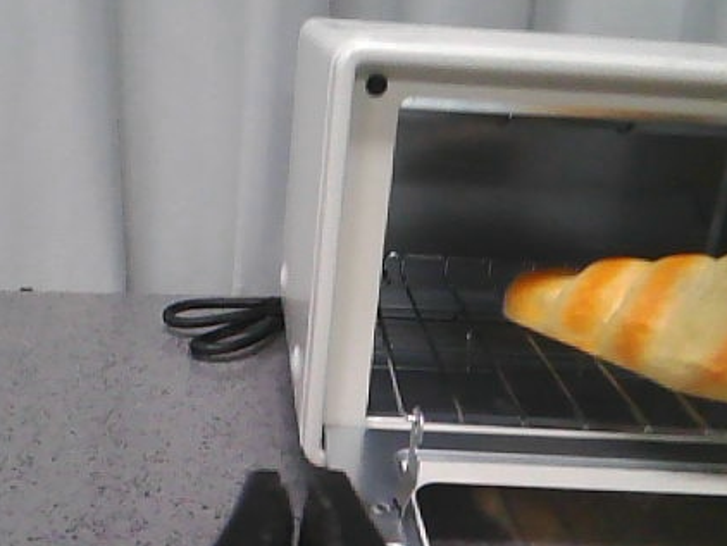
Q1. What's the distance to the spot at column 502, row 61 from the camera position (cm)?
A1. 31.3

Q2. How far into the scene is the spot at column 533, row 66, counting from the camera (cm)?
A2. 31.5

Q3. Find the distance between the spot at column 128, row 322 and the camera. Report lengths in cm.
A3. 56.5

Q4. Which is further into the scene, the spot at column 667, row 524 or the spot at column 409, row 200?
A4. spot at column 409, row 200

